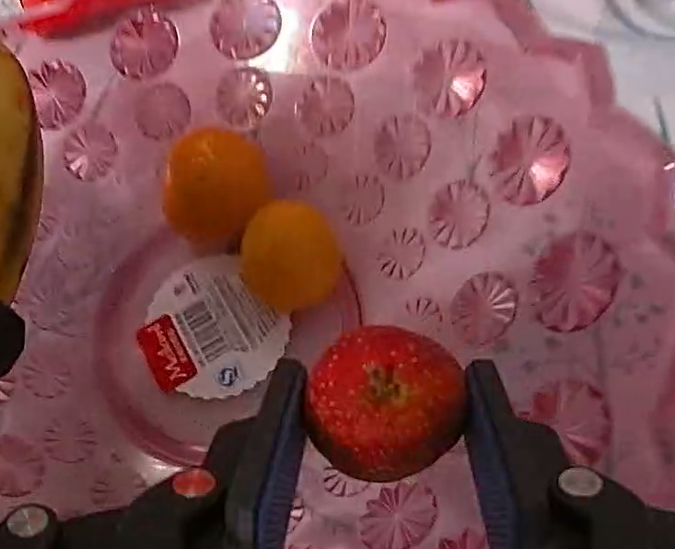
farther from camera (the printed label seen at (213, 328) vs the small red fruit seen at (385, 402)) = printed label
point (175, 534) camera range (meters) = 0.071
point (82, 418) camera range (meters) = 0.176
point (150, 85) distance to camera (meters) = 0.209
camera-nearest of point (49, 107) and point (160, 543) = point (160, 543)
